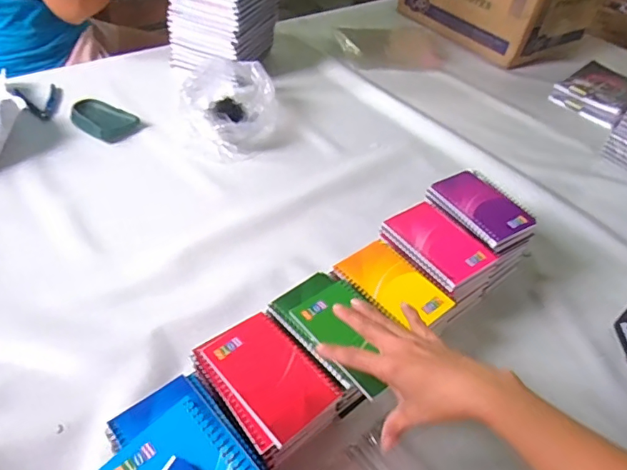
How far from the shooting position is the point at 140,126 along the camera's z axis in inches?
34.68

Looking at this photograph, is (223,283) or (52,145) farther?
(52,145)

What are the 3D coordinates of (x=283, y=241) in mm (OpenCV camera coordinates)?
(-44, 9, 734)

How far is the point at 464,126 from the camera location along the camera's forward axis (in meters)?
0.969

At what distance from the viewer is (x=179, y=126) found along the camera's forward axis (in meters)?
0.887

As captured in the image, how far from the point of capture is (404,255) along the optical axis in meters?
0.630

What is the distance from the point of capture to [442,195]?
2.241 feet

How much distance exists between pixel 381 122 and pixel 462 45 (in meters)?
0.418

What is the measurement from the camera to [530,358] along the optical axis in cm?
61.9

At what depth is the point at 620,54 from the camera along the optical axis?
1.319 metres

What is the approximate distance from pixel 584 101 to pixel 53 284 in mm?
1084

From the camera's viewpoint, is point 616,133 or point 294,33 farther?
point 294,33

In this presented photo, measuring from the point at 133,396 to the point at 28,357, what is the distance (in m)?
0.133

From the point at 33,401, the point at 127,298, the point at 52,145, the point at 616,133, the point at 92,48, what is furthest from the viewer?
the point at 92,48

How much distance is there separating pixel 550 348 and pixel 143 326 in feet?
1.674

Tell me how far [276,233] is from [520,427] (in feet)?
1.485

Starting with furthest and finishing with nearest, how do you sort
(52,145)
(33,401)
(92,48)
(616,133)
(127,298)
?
(92,48), (616,133), (52,145), (127,298), (33,401)

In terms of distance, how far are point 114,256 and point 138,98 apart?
404mm

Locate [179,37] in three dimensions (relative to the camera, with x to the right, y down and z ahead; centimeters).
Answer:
(-26.8, -39.5, 98.8)

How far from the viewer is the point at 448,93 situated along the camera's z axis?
3.488ft

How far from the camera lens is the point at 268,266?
692 millimetres

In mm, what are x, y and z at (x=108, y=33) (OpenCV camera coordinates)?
(-524, -517, 1265)

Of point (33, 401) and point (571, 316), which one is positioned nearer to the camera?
point (33, 401)
